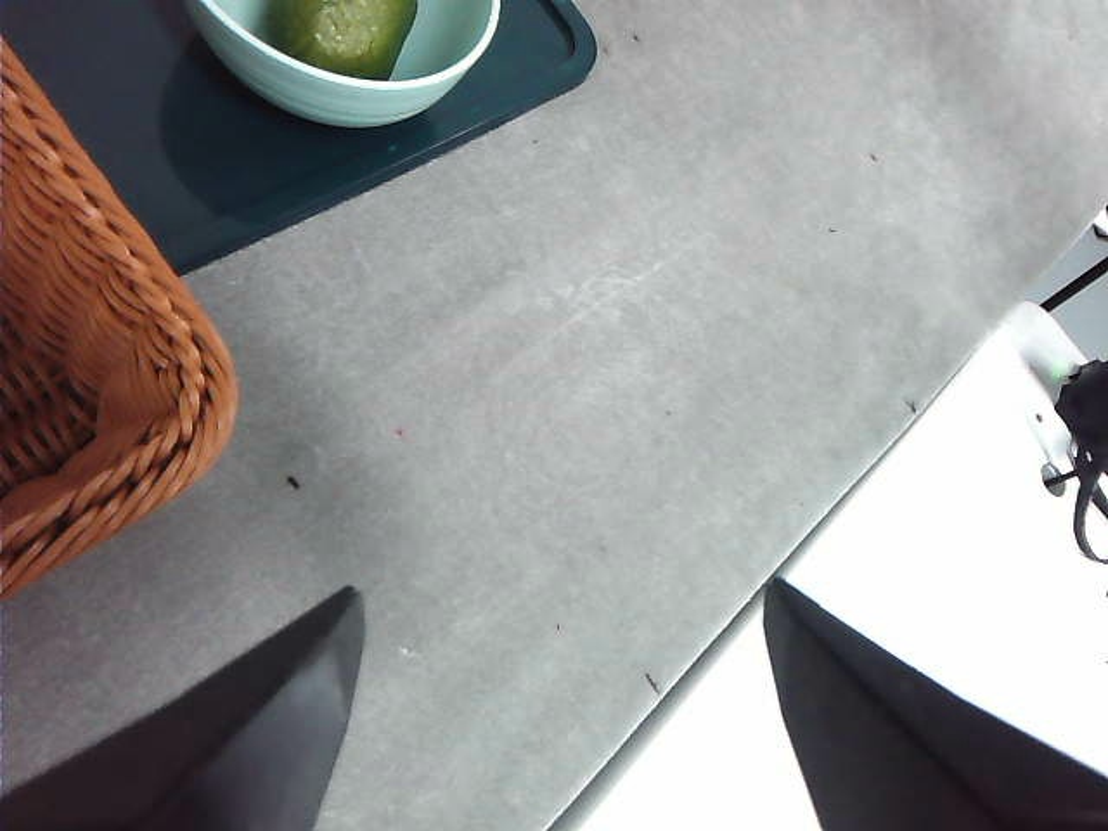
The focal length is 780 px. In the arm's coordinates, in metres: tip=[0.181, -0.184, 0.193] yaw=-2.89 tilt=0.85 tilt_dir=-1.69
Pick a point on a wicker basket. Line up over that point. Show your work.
Wicker basket: at (116, 376)
Where the gripper would land: (383, 694)
Offset right in the picture ≈ -0.095 m
Offset up in the picture ≈ 0.087 m
Picture right, in the arm's axes = (cos(yaw), sin(yaw)) = (cos(-2.89), sin(-2.89)) = (-0.969, -0.249)
Picture up, in the arm's axes = (-sin(yaw), cos(yaw)) = (0.249, -0.969)
Move = offset right × picture right + offset up × picture up = -0.095 × (-0.969, -0.249) + 0.087 × (0.249, -0.969) = (0.114, -0.061) m
Target = tip + move = (0.181, -0.184) + (0.114, -0.061) = (0.295, -0.245) m
Distance to move = √(0.114² + (-0.061)²) = 0.129 m
Lined up already (within 0.02 m)? 0.129 ≥ 0.02, so no
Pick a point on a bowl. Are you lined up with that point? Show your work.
Bowl: at (452, 30)
Where the gripper would land: (383, 694)
Offset right in the picture ≈ -0.003 m
Offset up in the picture ≈ 0.259 m
Picture right, in the arm's axes = (cos(yaw), sin(yaw)) = (cos(-2.89), sin(-2.89)) = (-0.969, -0.249)
Picture up, in the arm's axes = (-sin(yaw), cos(yaw)) = (0.249, -0.969)
Move = offset right × picture right + offset up × picture up = -0.003 × (-0.969, -0.249) + 0.259 × (0.249, -0.969) = (0.067, -0.250) m
Target = tip + move = (0.181, -0.184) + (0.067, -0.250) = (0.248, -0.434) m
Distance to move = √(0.067² + (-0.250)²) = 0.259 m
Lined up (within 0.02 m)? 0.259 ≥ 0.02, so no
